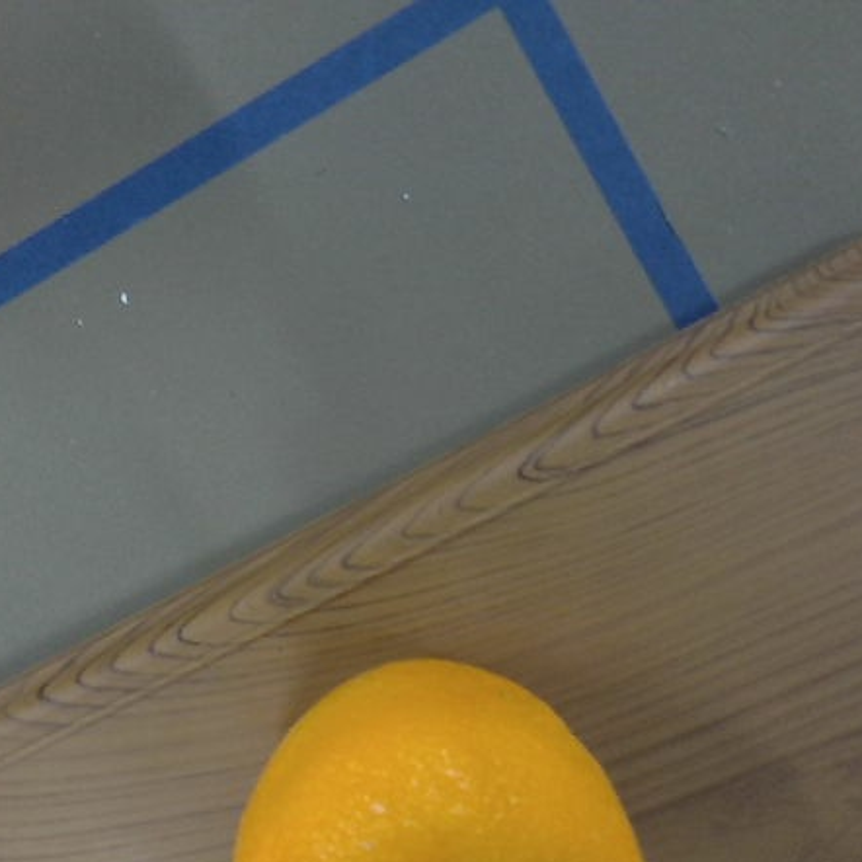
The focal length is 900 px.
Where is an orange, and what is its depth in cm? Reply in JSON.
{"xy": [437, 806], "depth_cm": 14.5}
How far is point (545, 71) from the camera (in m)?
0.196
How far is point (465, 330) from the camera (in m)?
0.201
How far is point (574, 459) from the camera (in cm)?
18.9
